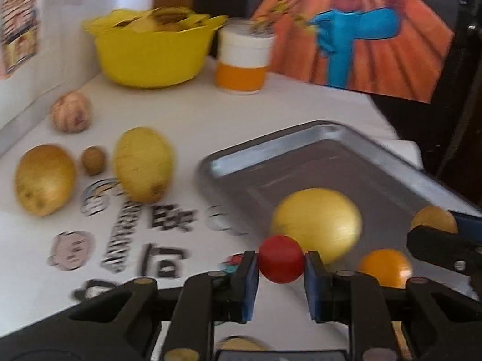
Question: If you stood in front of the camera looking at it, would the yellow bowl at (135,58) be on your right?
Answer: yes

Question: To start with the leftmost of the two items in the image, which should the arm pick up, the white-and-orange cup or the large yellow fruit at (322,220)?
Answer: the white-and-orange cup

Question: With depth measured from the camera, does `depth(the white-and-orange cup) > depth(the large yellow fruit at (322,220))` hold?
Answer: yes

Question: If the large yellow fruit at (322,220) and the white-and-orange cup traded places, would the large yellow fruit at (322,220) then be on the right or left of the white-and-orange cup in the photo?
Answer: left

